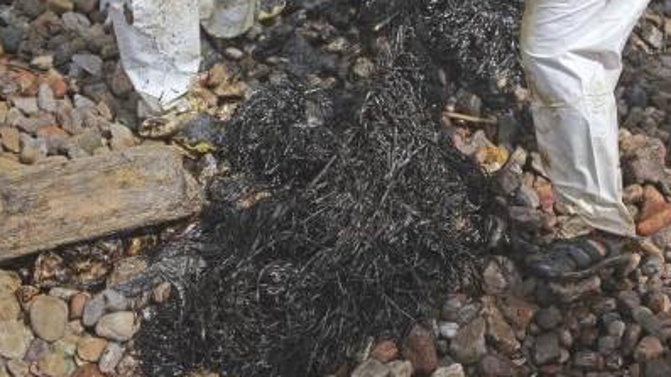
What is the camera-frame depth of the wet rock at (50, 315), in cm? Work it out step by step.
Opposite edges: (47, 295), (47, 341)
Physical span parallel to the image plane ≈ 13.6 cm
Span in the image = 341 − 295 = 46 px
Focal length ≈ 880 px
Distance from the camera = focal length × physical span / span in the image = 880 × 13.6 / 46 = 260.2 cm
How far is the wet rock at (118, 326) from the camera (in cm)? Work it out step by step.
Opposite edges: (94, 327), (137, 326)
Physical span parallel to the image plane ≈ 12.4 cm
Span in the image = √((137 − 94)² + (327 − 326)²) = 43 px
Distance from the camera = focal length × physical span / span in the image = 880 × 12.4 / 43 = 253.8 cm
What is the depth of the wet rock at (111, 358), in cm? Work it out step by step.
Opposite edges: (118, 343), (103, 372)
Physical span parallel to the image plane ≈ 9.4 cm
Span in the image = √((118 − 103)² + (372 − 343)²) = 33 px
Distance from the camera = focal length × physical span / span in the image = 880 × 9.4 / 33 = 250.7 cm
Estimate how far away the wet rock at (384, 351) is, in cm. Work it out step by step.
Opposite edges: (370, 351), (399, 351)
Physical span parallel to the image plane ≈ 8.3 cm
Span in the image = 399 − 370 = 29 px
Distance from the camera = focal length × physical span / span in the image = 880 × 8.3 / 29 = 251.9 cm
